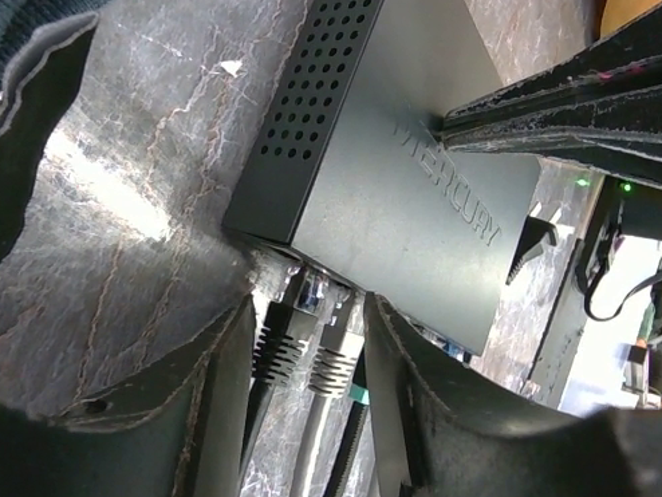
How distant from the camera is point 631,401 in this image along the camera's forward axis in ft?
3.02

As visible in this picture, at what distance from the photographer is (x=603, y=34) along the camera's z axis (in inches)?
14.49

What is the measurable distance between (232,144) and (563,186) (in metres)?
0.33

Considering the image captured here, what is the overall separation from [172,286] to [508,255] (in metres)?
0.17

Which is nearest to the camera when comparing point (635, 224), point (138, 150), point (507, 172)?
point (138, 150)

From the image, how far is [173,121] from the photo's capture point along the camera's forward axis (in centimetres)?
12.2

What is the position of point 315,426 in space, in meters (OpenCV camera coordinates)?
(-0.005, 0.057, 0.169)

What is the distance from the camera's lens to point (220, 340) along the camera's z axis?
4.20 inches

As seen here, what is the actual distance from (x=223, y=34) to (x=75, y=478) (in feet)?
0.36

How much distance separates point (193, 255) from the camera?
13.5cm

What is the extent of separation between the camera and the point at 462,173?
0.19 metres

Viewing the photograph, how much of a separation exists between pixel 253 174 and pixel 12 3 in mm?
71

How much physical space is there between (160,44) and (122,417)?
0.08 meters

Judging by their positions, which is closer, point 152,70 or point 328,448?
point 152,70

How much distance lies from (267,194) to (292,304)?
32 mm

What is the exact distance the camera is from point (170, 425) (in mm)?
65

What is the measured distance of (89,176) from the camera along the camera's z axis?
10.8 centimetres

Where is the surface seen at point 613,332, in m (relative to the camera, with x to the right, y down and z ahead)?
(0.376, 0.113, 0.712)

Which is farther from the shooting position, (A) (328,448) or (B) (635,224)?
(B) (635,224)

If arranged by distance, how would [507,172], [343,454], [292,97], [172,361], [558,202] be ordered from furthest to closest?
[558,202] → [507,172] → [343,454] → [292,97] → [172,361]

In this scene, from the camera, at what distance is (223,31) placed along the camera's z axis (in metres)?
0.13

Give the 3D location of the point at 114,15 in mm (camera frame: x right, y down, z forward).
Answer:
(-45, -48, 105)
